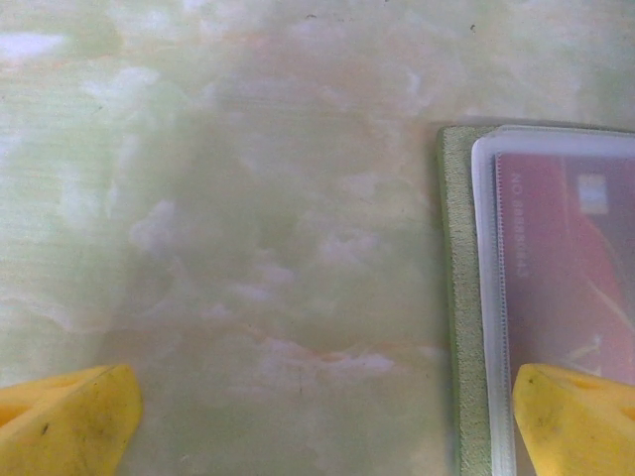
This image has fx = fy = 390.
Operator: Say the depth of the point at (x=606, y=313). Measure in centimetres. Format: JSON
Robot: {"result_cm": 10.5}
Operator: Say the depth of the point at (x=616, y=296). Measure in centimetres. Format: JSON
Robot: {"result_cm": 10.6}
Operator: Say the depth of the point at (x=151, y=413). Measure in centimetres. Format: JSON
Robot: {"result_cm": 9.4}
